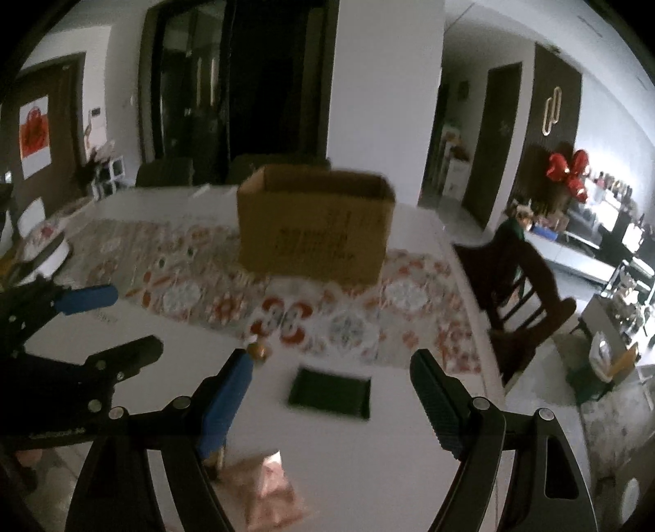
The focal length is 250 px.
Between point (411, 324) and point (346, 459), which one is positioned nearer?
point (346, 459)

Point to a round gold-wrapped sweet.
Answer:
(258, 350)

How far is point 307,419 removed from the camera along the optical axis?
23.7 cm

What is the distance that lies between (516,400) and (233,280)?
4.566 ft

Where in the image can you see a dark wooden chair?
(528, 287)

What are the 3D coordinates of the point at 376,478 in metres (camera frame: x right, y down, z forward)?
(0.043, 0.191, 0.188)

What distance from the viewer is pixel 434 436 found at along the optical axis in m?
0.224

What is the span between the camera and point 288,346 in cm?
31.3

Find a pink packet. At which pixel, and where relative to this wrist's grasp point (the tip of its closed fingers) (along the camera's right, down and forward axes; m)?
(274, 491), offset (-0.049, 0.138, 0.023)

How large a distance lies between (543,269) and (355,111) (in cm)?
124.6

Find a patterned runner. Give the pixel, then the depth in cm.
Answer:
[172,262], 43.3 cm

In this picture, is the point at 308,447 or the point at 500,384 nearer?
the point at 308,447

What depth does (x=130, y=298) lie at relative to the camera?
0.342 metres

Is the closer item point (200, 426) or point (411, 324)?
point (200, 426)

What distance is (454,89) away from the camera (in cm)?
287.3

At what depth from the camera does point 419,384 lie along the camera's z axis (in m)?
0.098

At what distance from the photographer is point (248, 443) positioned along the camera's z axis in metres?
0.208

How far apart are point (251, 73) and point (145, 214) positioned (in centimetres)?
129.3

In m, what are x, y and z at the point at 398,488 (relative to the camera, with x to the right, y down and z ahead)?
(0.065, 0.201, 0.178)

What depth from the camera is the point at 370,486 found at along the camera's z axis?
0.181m

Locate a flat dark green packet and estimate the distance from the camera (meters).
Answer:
(330, 393), 0.253 meters

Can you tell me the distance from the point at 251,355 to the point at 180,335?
4.62 inches

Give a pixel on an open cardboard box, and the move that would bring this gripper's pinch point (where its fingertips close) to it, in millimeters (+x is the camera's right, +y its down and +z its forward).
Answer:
(315, 225), offset (-24, -117, 224)
